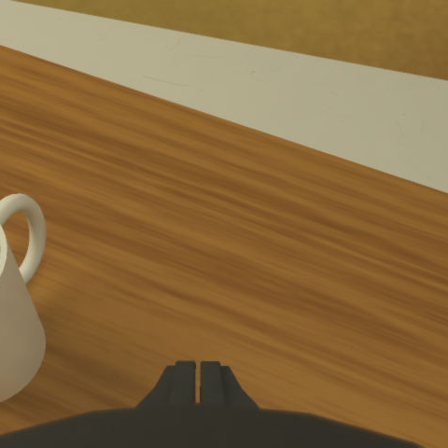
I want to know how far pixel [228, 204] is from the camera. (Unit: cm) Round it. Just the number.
42
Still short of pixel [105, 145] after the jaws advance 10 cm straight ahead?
yes
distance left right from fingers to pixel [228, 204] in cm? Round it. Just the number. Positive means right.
2
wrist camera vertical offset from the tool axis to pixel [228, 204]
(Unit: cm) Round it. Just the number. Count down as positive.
-7
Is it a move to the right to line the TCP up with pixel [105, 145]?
no
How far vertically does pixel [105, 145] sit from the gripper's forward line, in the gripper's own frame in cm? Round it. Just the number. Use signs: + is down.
-12
